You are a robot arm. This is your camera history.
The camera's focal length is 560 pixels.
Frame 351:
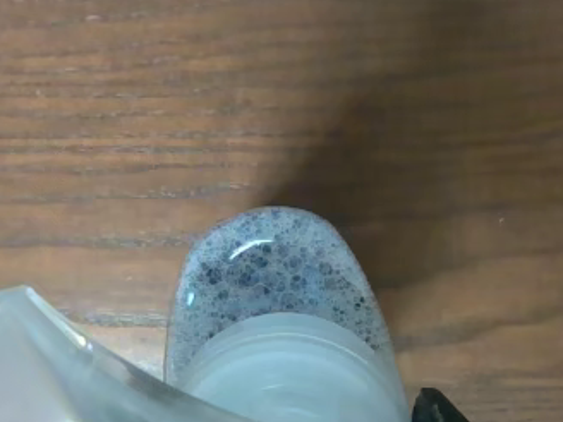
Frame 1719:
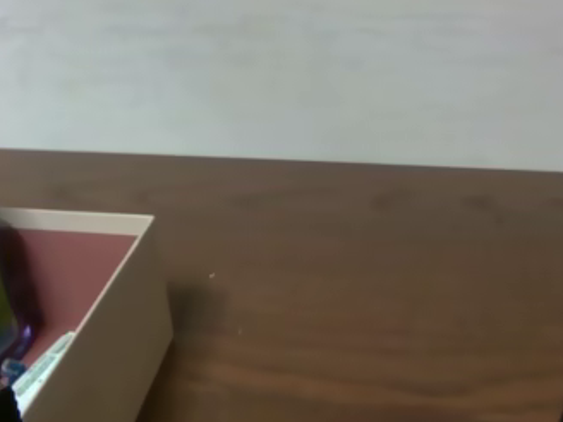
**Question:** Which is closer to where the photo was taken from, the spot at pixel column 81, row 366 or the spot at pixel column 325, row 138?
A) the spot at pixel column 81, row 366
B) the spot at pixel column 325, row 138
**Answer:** A) the spot at pixel column 81, row 366

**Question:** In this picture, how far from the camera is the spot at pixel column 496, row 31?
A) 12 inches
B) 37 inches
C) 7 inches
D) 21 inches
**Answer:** D) 21 inches

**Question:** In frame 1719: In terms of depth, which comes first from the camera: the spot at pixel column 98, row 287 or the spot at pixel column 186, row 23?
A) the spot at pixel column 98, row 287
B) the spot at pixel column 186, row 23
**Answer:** A) the spot at pixel column 98, row 287

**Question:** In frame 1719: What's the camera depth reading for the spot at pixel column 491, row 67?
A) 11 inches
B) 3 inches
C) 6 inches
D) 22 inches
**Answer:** D) 22 inches

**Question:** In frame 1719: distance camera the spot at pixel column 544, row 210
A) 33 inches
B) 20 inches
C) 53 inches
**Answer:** B) 20 inches

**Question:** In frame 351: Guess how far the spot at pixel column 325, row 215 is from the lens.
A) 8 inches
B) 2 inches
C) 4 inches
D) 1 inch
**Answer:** A) 8 inches

